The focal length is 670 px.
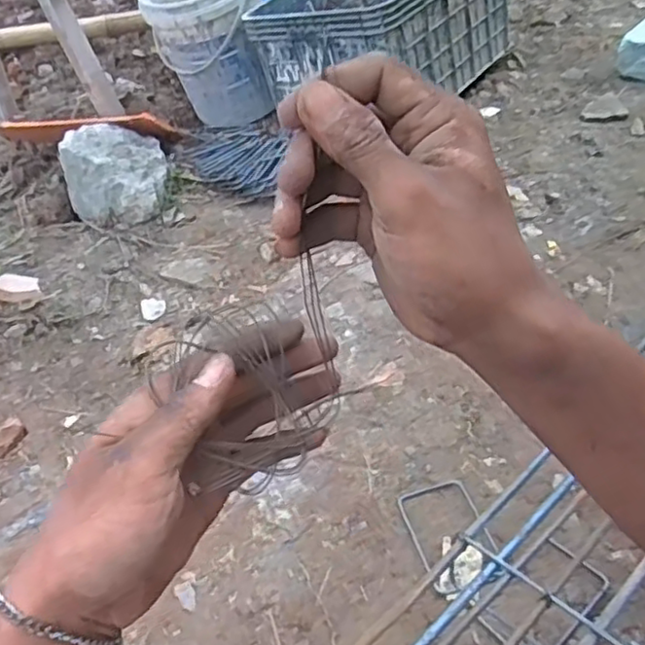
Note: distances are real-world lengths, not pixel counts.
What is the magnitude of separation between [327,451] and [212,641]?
29.8 centimetres

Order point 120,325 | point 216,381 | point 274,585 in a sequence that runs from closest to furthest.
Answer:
point 216,381 → point 274,585 → point 120,325

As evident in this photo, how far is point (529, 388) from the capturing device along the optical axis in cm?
27.1

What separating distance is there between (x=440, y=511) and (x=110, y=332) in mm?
688

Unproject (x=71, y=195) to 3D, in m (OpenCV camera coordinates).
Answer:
(-0.568, -0.289, 1.496)

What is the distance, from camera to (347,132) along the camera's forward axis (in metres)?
0.237

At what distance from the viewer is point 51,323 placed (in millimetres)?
1227

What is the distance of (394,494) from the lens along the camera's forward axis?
0.930m

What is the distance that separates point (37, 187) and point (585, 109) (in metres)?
1.355

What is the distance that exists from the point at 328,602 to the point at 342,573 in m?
0.043

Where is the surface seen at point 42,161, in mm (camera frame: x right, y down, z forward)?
(-754, -432, 1777)

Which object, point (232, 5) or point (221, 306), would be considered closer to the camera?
point (221, 306)

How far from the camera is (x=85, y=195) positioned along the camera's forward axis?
146.0 cm

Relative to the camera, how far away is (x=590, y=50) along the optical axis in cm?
183.8

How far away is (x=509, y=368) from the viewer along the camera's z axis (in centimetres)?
26.4

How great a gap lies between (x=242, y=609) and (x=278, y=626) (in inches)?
2.07

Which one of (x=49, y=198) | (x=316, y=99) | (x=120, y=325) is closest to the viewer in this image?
(x=316, y=99)

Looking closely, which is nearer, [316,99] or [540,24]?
[316,99]

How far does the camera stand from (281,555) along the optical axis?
0.884 meters

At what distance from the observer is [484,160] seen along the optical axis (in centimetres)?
24.0

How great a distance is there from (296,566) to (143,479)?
0.667 m

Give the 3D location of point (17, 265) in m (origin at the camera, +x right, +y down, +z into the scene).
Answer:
(-0.627, -0.118, 1.363)

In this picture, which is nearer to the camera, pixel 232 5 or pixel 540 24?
pixel 232 5
